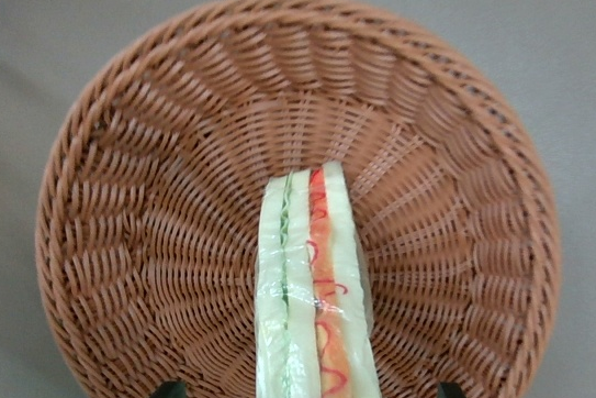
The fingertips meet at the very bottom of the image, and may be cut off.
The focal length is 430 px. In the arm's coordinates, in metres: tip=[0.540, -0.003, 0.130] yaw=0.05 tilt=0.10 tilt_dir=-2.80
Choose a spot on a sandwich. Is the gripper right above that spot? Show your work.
Sandwich: at (315, 323)
Where the gripper would land: (318, 377)
Offset right in the picture ≈ -0.003 m
Offset up in the picture ≈ 0.016 m
Picture right, in the arm's axes = (cos(yaw), sin(yaw)) = (cos(0.05), sin(0.05)) = (0.999, 0.050)
Picture up, in the arm's axes = (-sin(yaw), cos(yaw)) = (-0.050, 0.999)
Move = offset right × picture right + offset up × picture up = -0.003 × (0.999, 0.050) + 0.016 × (-0.050, 0.999) = (-0.004, 0.016) m
Target = tip + move = (0.540, -0.003) + (-0.004, 0.016) = (0.536, 0.013) m
Distance to move = √((-0.004)² + 0.016²) = 0.016 m
Lined up (within 0.02 m)? 0.016 < 0.02, so yes
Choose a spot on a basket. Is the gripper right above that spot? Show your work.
Basket: at (134, 179)
Where the gripper would land: (318, 377)
Offset right in the picture ≈ -0.129 m
Offset up in the picture ≈ 0.078 m
Picture right, in the arm's axes = (cos(yaw), sin(yaw)) = (cos(0.05), sin(0.05)) = (0.999, 0.050)
Picture up, in the arm's axes = (-sin(yaw), cos(yaw)) = (-0.050, 0.999)
Move = offset right × picture right + offset up × picture up = -0.129 × (0.999, 0.050) + 0.078 × (-0.050, 0.999) = (-0.133, 0.071) m
Target = tip + move = (0.540, -0.003) + (-0.133, 0.071) = (0.407, 0.068) m
Distance to move = √((-0.133)² + 0.071²) = 0.151 m
Lined up (within 0.02 m)? 0.151 ≥ 0.02, so no
